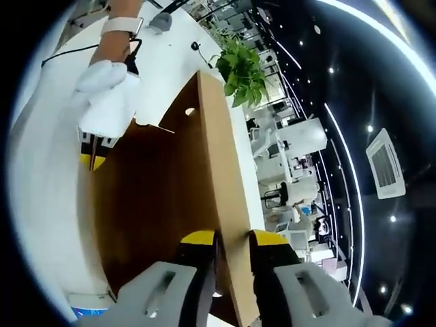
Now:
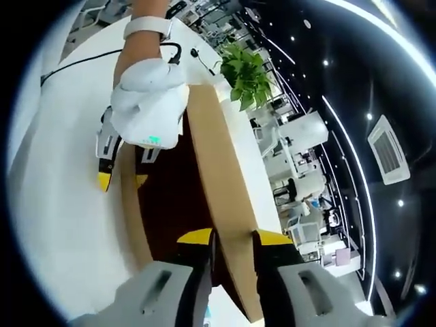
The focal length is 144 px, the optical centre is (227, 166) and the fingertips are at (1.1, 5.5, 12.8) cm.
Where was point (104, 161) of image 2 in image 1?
[85, 144]
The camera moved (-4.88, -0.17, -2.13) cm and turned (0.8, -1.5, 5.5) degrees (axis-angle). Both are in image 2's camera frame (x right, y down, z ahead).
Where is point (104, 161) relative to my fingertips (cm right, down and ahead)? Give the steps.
In image 1: (85, 144)
Lens distortion: too large to triangulate
Depth by eye ≈ 14.2 cm
Right of the camera ≈ -16.6 cm
Down from the camera ≈ -0.7 cm
Offset = (right, down, depth) − fingertips = (-16.6, -0.7, 14.2) − (1.1, 5.5, 12.8) = (-17.7, -6.2, 1.4) cm
Between the fingers? no
